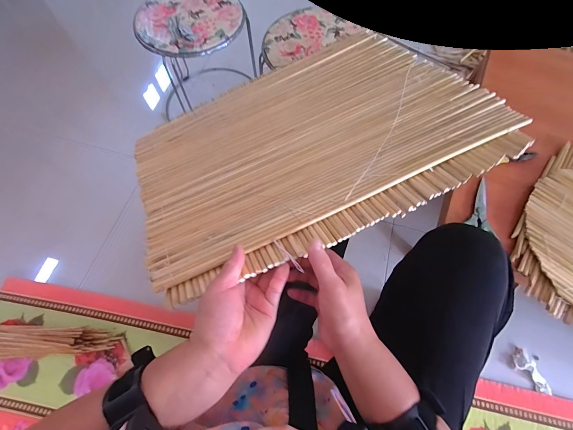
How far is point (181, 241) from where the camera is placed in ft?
1.127

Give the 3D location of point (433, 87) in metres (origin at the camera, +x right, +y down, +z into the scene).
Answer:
(0.247, -0.213, 0.459)

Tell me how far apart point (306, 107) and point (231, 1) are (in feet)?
1.553

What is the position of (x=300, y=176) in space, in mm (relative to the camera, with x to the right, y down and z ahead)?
(20, -56, 391)

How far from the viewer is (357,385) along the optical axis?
0.272m

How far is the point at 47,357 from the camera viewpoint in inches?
27.01

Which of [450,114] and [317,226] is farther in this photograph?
[450,114]

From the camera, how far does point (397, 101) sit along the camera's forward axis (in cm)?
45.3

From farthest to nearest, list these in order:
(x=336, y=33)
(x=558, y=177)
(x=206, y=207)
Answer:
(x=336, y=33) > (x=558, y=177) > (x=206, y=207)

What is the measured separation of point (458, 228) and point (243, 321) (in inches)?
11.19

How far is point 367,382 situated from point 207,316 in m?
0.166

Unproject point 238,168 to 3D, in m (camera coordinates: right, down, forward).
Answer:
(-0.076, -0.074, 0.434)

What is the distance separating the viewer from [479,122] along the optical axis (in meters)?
0.394

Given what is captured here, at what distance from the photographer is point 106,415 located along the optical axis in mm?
237

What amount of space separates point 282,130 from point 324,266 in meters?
0.285

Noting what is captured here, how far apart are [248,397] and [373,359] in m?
0.161

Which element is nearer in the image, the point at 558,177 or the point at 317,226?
the point at 317,226

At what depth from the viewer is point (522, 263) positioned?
527mm

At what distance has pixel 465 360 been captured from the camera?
322 millimetres

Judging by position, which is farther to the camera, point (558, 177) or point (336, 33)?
point (336, 33)

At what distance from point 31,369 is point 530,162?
128.4 cm

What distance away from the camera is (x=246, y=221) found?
0.348 m

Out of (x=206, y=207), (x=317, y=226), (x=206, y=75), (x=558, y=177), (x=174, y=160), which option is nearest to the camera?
(x=317, y=226)
